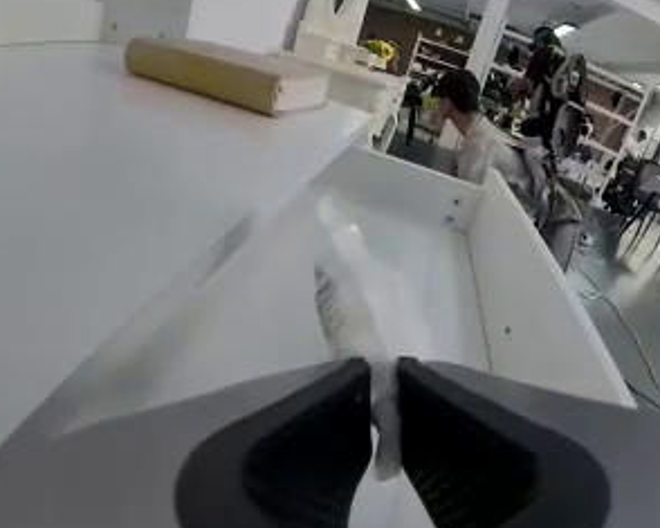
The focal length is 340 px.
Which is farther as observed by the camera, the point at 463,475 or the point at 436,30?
the point at 436,30

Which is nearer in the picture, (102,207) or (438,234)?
(102,207)

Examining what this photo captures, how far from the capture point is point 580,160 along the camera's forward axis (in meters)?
3.57

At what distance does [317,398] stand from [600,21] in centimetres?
570.4

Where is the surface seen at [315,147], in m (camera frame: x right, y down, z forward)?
(-0.014, -0.103, 0.288)

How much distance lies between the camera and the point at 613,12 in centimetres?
270.8

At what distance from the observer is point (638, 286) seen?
6.976 feet

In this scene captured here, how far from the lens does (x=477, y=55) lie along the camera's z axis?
308.3 cm

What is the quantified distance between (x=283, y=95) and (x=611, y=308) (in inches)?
95.76

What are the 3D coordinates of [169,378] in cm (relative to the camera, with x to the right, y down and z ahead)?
(-10.4, 7.6, 21.4)

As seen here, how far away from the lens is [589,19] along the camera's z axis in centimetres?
305.3

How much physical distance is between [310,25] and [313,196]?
1140 mm

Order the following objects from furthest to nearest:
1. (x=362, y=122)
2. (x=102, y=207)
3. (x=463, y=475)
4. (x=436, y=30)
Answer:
(x=436, y=30) → (x=362, y=122) → (x=102, y=207) → (x=463, y=475)

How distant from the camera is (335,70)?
114.7 centimetres

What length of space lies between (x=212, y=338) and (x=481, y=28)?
4.12m

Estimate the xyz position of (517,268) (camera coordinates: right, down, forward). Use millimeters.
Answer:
(178, 9, 297)

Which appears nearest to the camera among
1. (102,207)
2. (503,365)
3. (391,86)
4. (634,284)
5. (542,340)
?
(102,207)

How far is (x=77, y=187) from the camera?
0.503 ft

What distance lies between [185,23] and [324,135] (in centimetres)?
41.5

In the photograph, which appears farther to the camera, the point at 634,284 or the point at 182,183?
the point at 634,284

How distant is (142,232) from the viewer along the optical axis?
0.14 m

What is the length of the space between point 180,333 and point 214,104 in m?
0.23

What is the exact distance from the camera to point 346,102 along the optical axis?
3.934 ft
